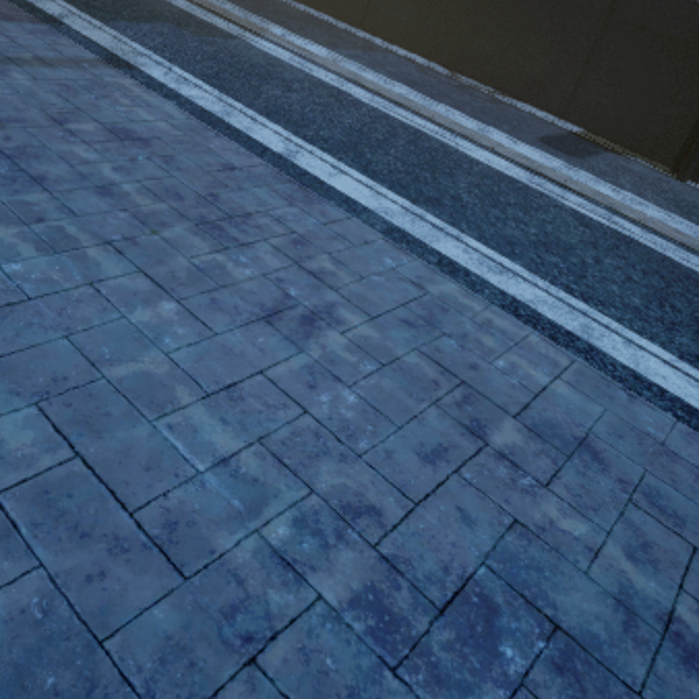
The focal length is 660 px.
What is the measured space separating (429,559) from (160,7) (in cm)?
1197

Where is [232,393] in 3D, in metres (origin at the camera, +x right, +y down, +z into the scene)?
(-0.70, 0.24, 3.97)

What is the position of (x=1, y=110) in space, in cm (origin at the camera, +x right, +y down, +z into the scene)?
(-340, -234, 607)

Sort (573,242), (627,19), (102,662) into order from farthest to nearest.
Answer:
(627,19) → (573,242) → (102,662)

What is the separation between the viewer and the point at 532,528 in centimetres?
389

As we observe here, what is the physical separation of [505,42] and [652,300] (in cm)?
988

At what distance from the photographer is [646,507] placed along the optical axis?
435cm

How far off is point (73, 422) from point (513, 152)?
8.99 m

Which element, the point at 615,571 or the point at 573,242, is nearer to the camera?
the point at 615,571

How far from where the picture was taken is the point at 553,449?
14.8 feet

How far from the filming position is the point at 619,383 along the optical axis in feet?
18.0

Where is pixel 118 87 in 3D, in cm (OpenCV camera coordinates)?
(-280, -318, 755)

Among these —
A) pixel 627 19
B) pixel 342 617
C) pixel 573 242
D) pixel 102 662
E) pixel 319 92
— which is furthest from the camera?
pixel 627 19

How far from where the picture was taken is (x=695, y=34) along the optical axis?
40.0ft

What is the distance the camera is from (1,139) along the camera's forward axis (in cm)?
560

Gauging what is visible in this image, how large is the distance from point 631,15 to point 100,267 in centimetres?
1266

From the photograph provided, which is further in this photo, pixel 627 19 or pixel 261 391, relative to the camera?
pixel 627 19

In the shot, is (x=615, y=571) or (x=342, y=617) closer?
(x=342, y=617)

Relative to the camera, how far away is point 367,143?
8.66m

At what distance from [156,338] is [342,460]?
4.56 feet

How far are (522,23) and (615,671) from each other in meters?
14.2

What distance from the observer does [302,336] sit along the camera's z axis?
4.66 metres

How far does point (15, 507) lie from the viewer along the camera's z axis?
9.75ft
